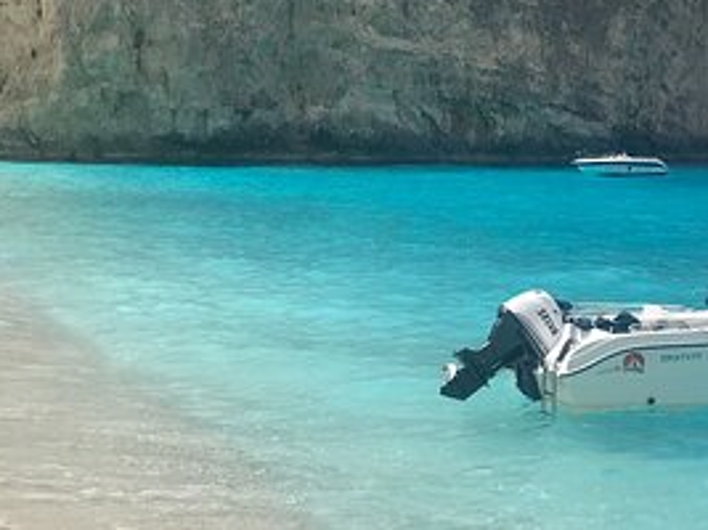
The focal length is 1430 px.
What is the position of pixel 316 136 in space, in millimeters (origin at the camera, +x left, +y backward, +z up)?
(1098, -43071, 3866)

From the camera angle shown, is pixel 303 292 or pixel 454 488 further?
pixel 303 292

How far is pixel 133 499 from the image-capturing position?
8.98 meters

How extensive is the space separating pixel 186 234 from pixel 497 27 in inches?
861

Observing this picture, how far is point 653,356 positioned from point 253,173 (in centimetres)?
2843

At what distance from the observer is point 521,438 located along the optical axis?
11157mm

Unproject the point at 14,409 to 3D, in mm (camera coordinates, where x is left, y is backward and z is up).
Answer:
(2588, -11193, -1103)

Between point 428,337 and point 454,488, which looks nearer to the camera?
point 454,488

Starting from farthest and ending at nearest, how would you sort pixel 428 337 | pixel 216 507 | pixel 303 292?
pixel 303 292
pixel 428 337
pixel 216 507

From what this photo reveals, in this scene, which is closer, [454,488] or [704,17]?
[454,488]

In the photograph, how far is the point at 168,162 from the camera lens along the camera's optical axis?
42.6 meters

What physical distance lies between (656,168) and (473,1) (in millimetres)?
7627

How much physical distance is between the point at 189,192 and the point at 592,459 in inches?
915

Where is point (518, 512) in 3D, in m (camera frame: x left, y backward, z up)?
(-1.05, -9.15, -1.59)

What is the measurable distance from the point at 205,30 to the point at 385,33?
5.50 m

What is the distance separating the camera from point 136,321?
52.1ft

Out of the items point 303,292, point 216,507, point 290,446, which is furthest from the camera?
point 303,292

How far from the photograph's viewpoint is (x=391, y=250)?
23.2 m

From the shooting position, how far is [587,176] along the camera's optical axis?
42.0m

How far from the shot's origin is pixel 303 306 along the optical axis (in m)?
17.3

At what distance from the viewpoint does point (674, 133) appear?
163 ft

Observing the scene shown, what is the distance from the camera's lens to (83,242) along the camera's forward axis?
74.8ft

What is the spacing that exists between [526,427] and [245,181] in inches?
1008
